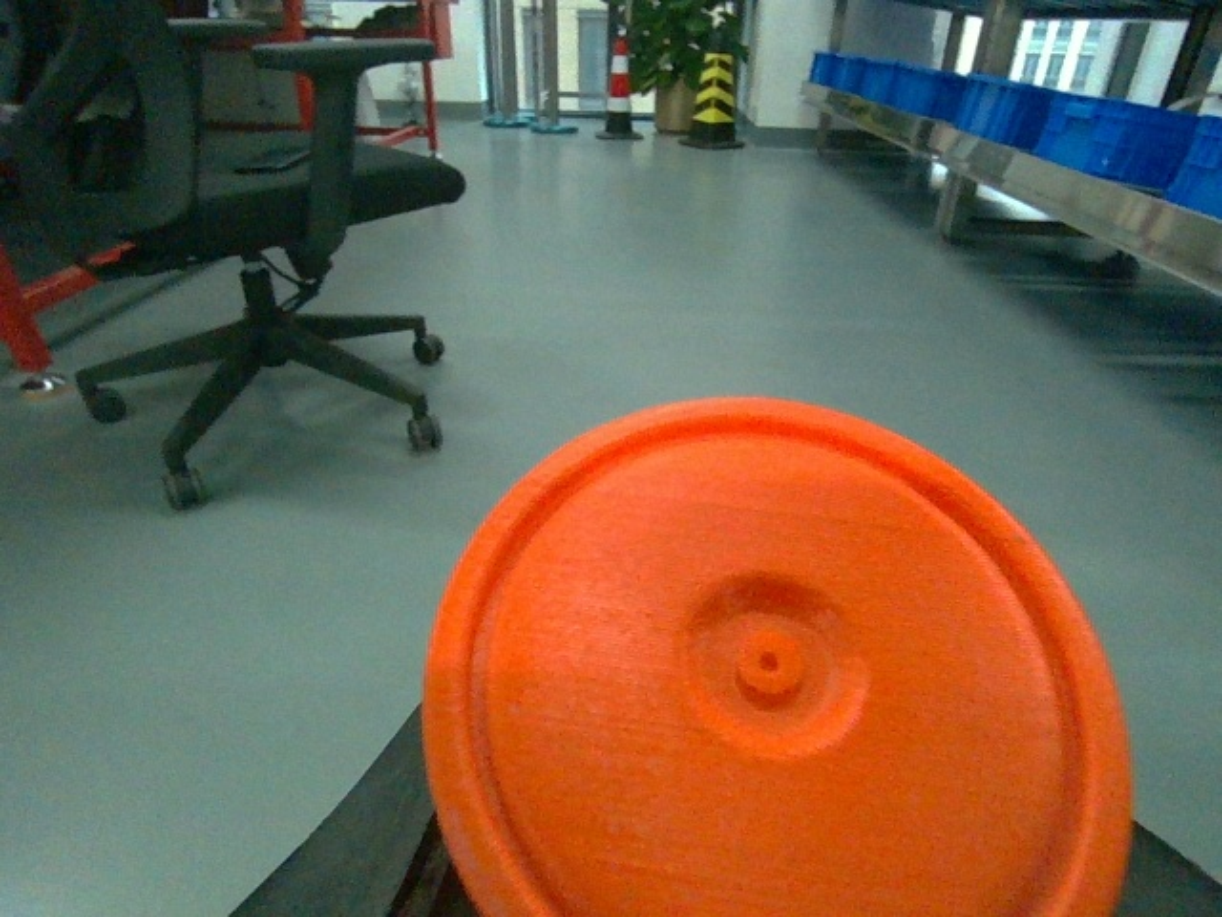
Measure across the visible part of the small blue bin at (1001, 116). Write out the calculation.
True size ≈ 14.7 cm
Endpoints: (995, 139), (1012, 80)
Size in pixels = √((1012 - 995)² + (139 - 80)²) = 61 px
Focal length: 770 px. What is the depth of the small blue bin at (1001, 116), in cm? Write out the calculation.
Depth = focal length × true size / size in pixels = 770 × 14.7 / 61 = 185.6 cm
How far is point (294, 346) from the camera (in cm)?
130.0
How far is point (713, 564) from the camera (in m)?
0.065
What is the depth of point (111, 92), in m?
0.968
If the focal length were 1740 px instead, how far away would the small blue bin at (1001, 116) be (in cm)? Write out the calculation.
Depth = focal length × true size / size in pixels = 1740 × 14.7 / 61 = 419.3 cm
